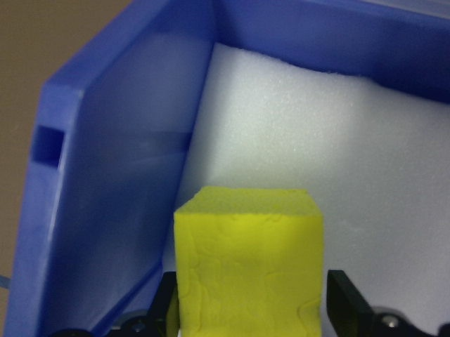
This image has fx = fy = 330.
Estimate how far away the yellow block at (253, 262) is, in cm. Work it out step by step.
Actual size ≈ 5.8 cm
Edge pixels: (175, 261), (322, 264)
Size in pixels = √((322 - 175)² + (264 - 261)²) = 147 px
Depth = focal length × actual size / size in pixels = 330 × 5.8 / 147 = 13.0 cm
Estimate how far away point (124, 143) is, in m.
0.11
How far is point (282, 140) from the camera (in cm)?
17.8
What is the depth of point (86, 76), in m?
0.09
